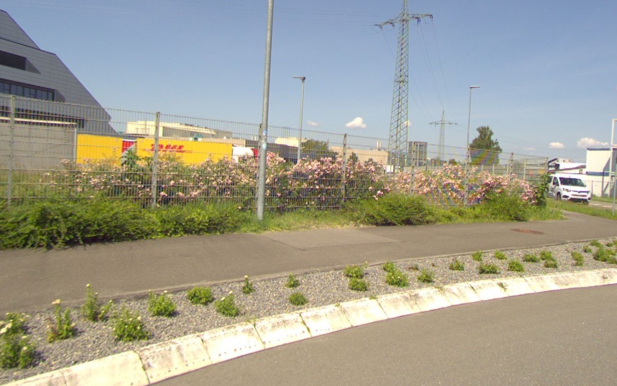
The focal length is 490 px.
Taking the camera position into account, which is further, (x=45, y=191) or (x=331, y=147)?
(x=331, y=147)

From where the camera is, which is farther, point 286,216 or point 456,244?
point 286,216

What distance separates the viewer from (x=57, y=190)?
7.45 metres

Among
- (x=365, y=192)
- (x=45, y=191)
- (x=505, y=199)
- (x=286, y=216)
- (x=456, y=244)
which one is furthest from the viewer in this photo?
(x=505, y=199)

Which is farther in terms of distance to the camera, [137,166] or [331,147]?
[331,147]

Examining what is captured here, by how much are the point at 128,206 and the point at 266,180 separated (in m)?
3.49

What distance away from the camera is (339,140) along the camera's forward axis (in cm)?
1110

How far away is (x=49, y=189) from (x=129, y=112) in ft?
5.72

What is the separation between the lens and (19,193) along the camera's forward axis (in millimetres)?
7172

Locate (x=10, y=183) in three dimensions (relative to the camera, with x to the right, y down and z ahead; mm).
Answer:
(-5266, -162, 8519)

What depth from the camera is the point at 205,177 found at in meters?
9.59

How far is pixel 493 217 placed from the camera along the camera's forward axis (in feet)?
45.8

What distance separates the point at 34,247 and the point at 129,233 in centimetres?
141

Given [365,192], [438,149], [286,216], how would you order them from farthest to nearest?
[438,149] > [365,192] > [286,216]

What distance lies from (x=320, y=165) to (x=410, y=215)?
2.38m

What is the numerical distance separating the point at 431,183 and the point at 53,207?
38.8ft

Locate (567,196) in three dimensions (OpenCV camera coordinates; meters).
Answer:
(14.25, 0.18, 27.27)

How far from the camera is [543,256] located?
8547 millimetres

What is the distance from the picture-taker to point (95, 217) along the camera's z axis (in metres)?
7.04

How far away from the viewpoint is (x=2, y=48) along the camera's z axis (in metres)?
72.5

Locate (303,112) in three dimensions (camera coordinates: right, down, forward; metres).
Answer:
(-0.22, -3.22, 20.00)

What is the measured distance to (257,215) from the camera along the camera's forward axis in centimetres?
925

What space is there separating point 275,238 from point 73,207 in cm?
313
